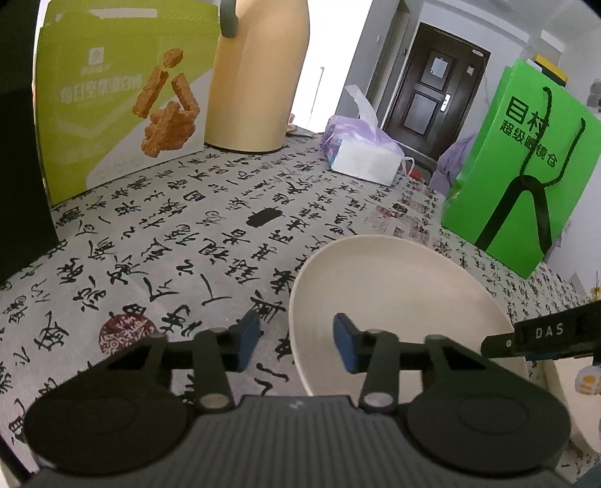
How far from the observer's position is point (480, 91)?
315.4cm

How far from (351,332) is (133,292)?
0.144 meters

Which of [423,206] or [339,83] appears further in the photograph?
[339,83]

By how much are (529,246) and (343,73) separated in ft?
8.183

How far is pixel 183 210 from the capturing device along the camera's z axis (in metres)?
0.244

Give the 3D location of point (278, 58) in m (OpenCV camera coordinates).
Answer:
(-0.025, -0.248, 0.303)

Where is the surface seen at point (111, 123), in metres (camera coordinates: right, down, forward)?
(-0.184, -0.126, 0.213)

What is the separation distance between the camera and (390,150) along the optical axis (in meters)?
0.379

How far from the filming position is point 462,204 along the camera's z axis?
1.121 ft

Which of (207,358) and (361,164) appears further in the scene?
(361,164)

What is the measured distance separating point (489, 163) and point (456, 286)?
0.649ft

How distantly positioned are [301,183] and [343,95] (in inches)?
99.82

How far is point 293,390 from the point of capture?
0.479 ft

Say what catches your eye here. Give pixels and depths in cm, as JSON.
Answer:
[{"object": "snack box", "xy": [124, 97], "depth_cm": 20.8}]

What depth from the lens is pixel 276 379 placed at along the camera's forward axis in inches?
5.87

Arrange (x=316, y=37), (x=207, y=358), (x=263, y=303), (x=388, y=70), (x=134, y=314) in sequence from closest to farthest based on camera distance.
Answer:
(x=207, y=358), (x=134, y=314), (x=263, y=303), (x=316, y=37), (x=388, y=70)

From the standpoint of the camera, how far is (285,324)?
180 mm

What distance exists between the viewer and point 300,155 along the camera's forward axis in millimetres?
417
